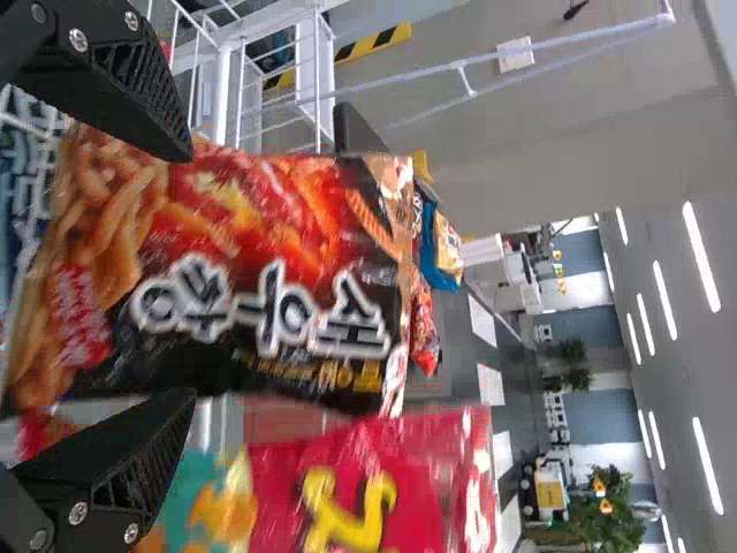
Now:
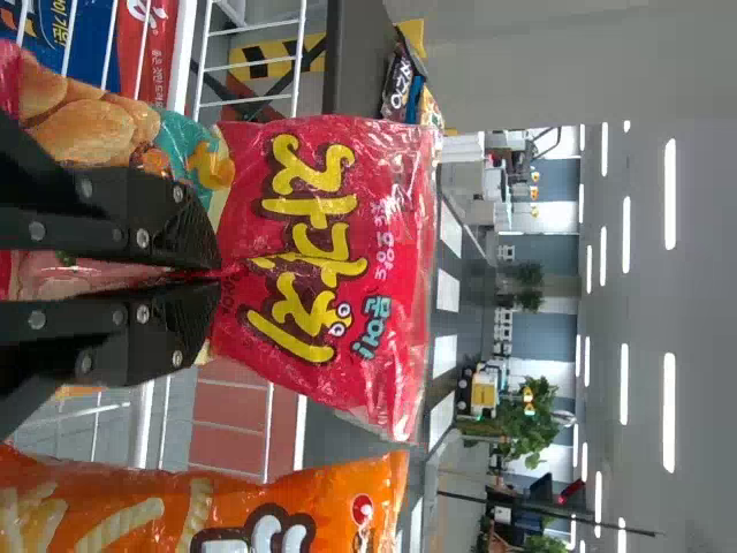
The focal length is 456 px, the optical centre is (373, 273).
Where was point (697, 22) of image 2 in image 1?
[685, 115]
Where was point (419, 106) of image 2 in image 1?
[434, 231]
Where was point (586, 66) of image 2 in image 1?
[588, 164]
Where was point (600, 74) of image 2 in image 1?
[603, 169]
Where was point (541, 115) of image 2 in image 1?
[553, 211]
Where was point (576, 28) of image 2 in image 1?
[571, 136]
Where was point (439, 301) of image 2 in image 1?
[483, 397]
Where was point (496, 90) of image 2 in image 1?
[505, 197]
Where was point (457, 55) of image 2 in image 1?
[462, 175]
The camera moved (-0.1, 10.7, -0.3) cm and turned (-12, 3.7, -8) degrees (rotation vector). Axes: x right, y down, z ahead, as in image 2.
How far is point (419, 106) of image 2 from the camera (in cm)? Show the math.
In image 1: (434, 231)
Lens distortion: small
Corrected for the turn = (434, 231) rotated by (12, -3.7, 8) degrees = (418, 140)
Parallax in y = 140 − 106 = 34 px
Pixels from centre = 140 − 273 = -133 px
Depth = (focal length × move down − pixels from centre × move ahead) / parallax = (456 × 10.7 − (-133) × (-0.3)) / 34 = (4879.2 − 39.9) / 34 = 4839.3 / 34 = 142.3 cm
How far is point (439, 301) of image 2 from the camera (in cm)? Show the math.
In image 1: (483, 397)
Lens distortion: small
Corrected for the turn = (483, 397) rotated by (12, -3.7, 8) degrees = (438, 309)
Parallax in y = 309 − 301 = 8 px, too small to triangulate
Estimated depth ≈ 593.1 cm
